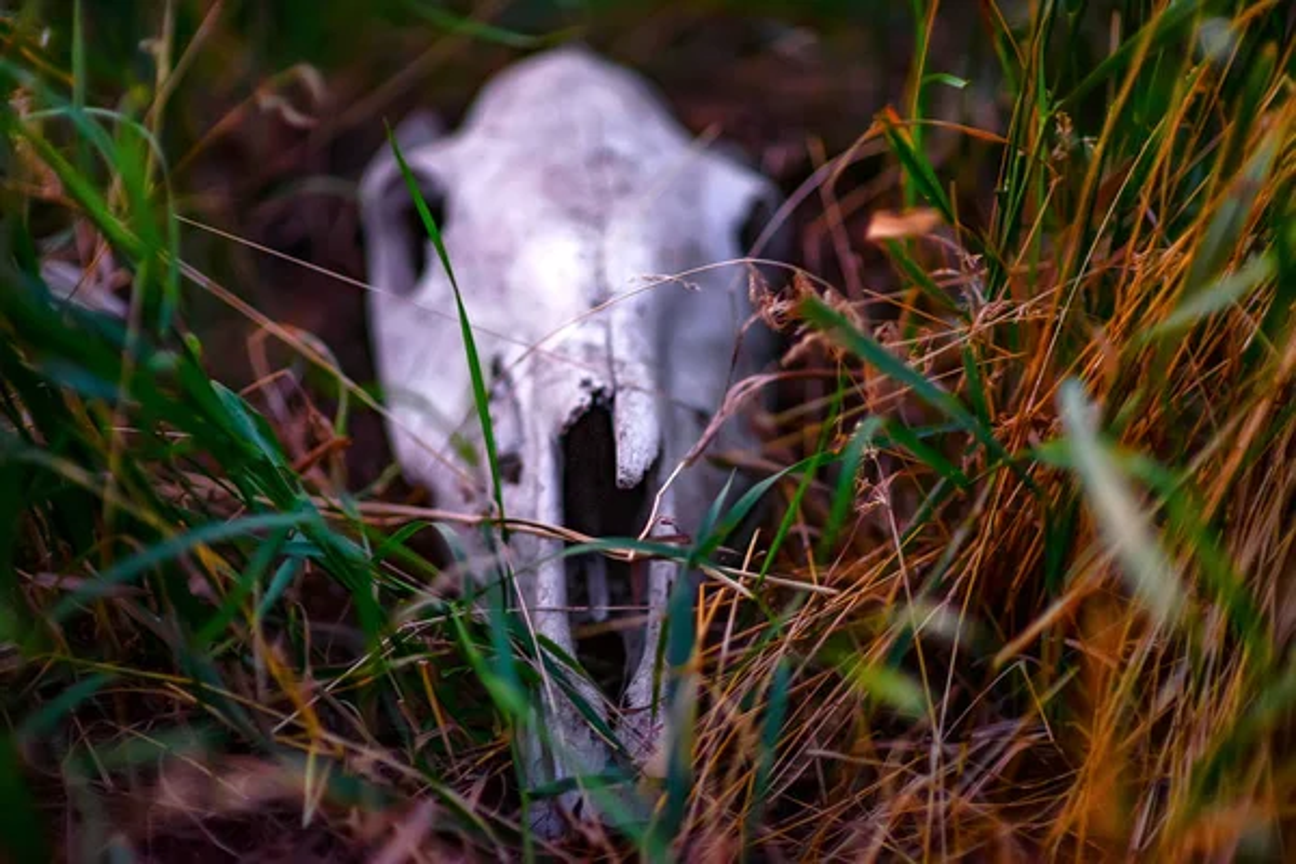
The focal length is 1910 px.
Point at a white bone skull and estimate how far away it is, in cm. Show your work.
Location: (569, 340)
Endpoints: (549, 55), (575, 800)
Span in the image = sqrt((575 - 549)^2 + (800 - 55)^2) = 745 px
Real span: about 20.0 cm
Distance = focal length * real span / span in the image = 1910 * 20.0 / 745 = 51.3 cm
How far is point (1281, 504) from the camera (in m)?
0.396
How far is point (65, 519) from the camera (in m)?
0.416
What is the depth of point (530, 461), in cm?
46.4
